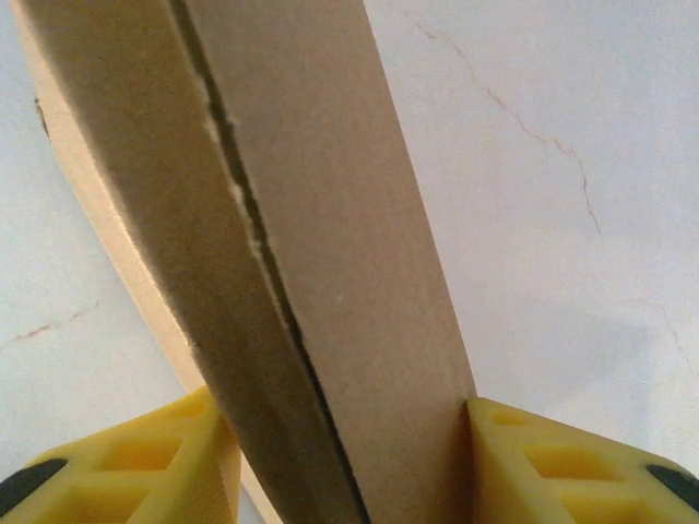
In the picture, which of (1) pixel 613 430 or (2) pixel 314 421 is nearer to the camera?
(2) pixel 314 421

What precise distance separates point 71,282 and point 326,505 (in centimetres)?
18.2

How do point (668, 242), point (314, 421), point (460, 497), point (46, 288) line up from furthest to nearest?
point (668, 242), point (46, 288), point (460, 497), point (314, 421)

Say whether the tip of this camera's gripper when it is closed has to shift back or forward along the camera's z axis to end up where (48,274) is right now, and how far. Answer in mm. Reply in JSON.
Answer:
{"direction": "forward", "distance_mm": 100}

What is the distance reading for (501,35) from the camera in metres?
0.269

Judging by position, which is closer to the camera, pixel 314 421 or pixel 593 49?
pixel 314 421

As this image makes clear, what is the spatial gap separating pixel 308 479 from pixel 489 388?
0.271 meters

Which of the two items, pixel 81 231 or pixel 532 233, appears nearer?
pixel 81 231

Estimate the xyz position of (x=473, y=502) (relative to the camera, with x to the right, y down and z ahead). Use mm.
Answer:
(24, 47, 82)

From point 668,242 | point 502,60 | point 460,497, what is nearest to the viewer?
point 460,497

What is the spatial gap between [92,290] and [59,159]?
0.199ft

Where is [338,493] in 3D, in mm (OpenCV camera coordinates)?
(-1, 37, 68)

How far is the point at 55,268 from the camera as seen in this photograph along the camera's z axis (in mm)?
195

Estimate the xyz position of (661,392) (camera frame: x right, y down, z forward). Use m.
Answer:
(0.291, 0.121, 0.393)

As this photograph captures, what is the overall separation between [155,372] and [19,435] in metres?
0.064

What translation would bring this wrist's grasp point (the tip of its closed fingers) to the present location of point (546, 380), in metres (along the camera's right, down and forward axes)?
(0.154, 0.058, 0.238)

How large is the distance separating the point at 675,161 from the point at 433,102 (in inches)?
9.43

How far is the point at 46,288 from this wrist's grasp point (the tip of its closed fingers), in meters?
0.173

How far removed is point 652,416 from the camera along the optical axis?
0.394 metres

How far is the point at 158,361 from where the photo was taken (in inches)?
8.60

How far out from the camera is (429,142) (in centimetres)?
26.0

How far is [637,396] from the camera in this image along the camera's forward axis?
380 mm

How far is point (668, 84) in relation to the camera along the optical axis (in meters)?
0.334

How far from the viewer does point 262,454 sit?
6.7cm

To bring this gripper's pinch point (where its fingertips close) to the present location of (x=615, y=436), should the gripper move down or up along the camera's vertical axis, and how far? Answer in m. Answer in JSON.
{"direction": "down", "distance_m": 0.121}

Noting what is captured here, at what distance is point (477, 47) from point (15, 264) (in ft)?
0.900

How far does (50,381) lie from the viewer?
0.659ft
